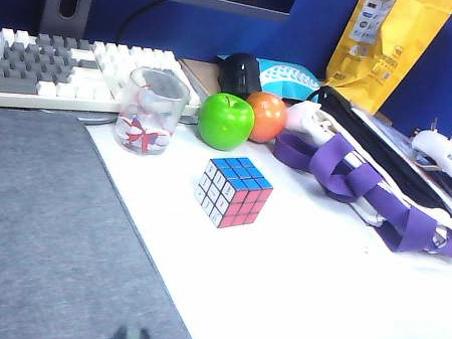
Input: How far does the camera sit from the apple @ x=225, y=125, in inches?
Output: 24.6 inches.
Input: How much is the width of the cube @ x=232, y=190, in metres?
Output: 0.078 metres.
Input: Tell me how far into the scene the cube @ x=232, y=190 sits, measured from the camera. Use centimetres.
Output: 48.8 centimetres.
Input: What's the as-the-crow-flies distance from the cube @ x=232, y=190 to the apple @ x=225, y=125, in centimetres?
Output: 15.9 centimetres.
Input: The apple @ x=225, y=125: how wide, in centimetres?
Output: 7.5 centimetres.
